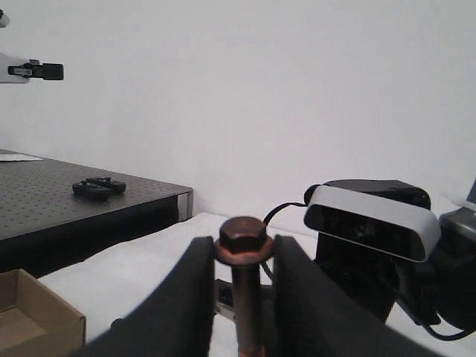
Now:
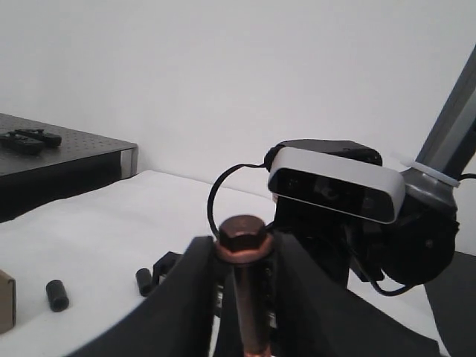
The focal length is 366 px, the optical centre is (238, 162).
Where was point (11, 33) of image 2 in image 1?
[84, 94]
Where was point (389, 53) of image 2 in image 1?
[439, 88]
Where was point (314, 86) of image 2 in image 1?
[363, 125]
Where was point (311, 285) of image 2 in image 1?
on the gripper
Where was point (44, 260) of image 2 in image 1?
[110, 300]
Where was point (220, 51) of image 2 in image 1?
[268, 97]
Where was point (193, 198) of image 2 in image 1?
hidden
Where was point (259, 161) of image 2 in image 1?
hidden
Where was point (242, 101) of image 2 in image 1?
[290, 143]
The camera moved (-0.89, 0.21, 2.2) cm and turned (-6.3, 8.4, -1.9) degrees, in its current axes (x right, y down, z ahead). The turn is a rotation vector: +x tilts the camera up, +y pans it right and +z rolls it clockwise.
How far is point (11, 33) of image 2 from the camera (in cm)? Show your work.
Match in image 1: (84, 94)
Lens distortion: small
Without the rotation = (84, 94) rotated by (6.3, -8.4, 1.9) degrees = (14, 37)
Disparity in y = 37 - 33 = 4 px, too small to triangulate
Depth: about 100.7 cm
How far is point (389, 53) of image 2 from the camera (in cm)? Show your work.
Match in image 1: (439, 88)
Lens distortion: small
Without the rotation = (439, 88) rotated by (6.3, -8.4, 1.9) degrees = (381, 57)
Disparity in x = 381 - 389 = -8 px, too small to triangulate
Depth: about 69.4 cm
